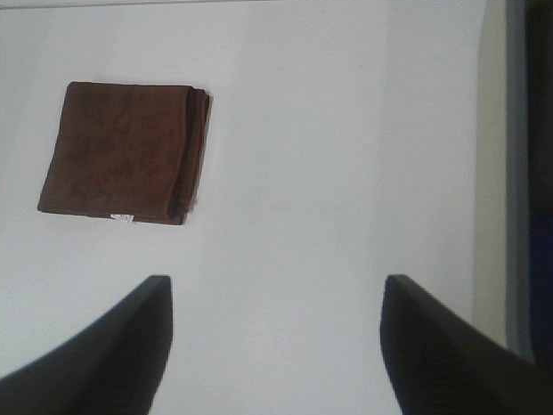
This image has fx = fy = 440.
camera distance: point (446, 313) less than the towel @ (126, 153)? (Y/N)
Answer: Y
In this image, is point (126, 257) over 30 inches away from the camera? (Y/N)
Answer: N
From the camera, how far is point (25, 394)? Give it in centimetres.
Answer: 6.6 centimetres
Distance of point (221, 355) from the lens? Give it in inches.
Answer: 16.5 inches
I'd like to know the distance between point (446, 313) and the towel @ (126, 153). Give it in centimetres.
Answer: 43.7 centimetres
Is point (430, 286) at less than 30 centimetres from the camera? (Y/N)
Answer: N
